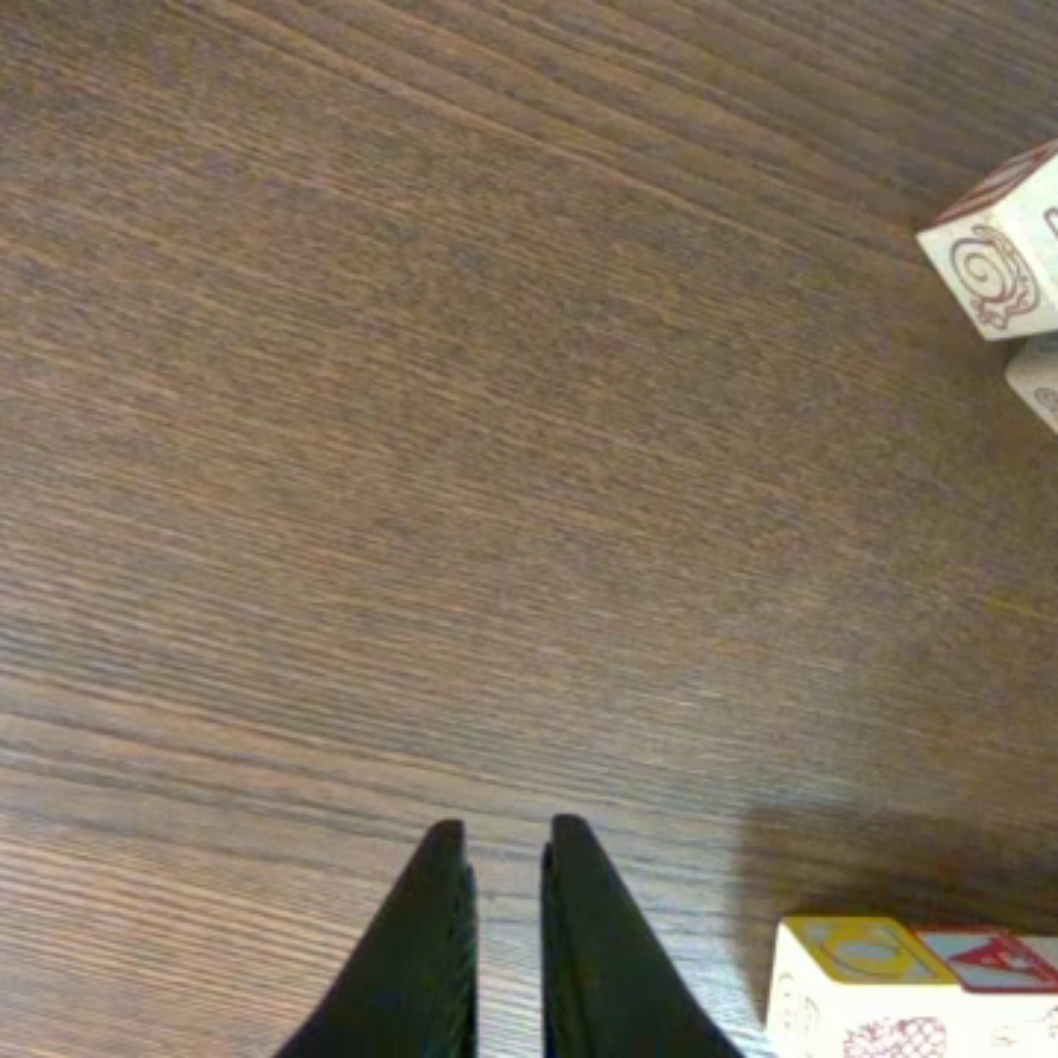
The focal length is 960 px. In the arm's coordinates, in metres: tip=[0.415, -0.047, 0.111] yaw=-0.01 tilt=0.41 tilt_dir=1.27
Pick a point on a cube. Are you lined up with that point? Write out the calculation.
Cube: at (1053, 233)
Spot straight below the gripper: (446, 648)
Error right in the picture ≈ 0.119 m
Error up in the picture ≈ 0.088 m
Picture right, in the arm's axes = (cos(yaw), sin(yaw)) = (cos(-0.01), sin(-0.01)) = (1.000, -0.010)
Picture up, in the arm's axes = (-sin(yaw), cos(yaw)) = (0.010, 1.000)
Move = error right · picture right + error up · picture up = 0.119 · (1.000, -0.010) + 0.088 · (0.010, 1.000) = (0.120, 0.087) m
Target = tip + move = (0.415, -0.047) + (0.120, 0.087) = (0.535, 0.040) m
Distance to move = √(0.120² + 0.087²) = 0.148 m
Lined up (within 0.02 m)? 0.148 ≥ 0.02, so no
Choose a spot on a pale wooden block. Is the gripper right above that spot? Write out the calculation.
Pale wooden block: at (862, 988)
Spot straight below the gripper: (446, 648)
Error right in the picture ≈ 0.088 m
Error up in the picture ≈ -0.070 m
Picture right, in the arm's axes = (cos(yaw), sin(yaw)) = (cos(-0.01), sin(-0.01)) = (1.000, -0.010)
Picture up, in the arm's axes = (-sin(yaw), cos(yaw)) = (0.010, 1.000)
Move = error right · picture right + error up · picture up = 0.088 · (1.000, -0.010) + (-0.070) · (0.010, 1.000) = (0.087, -0.071) m
Target = tip + move = (0.415, -0.047) + (0.087, -0.071) = (0.502, -0.118) m
Distance to move = √(0.087² + (-0.071)²) = 0.112 m
Lined up (within 0.02 m)? 0.112 ≥ 0.02, so no
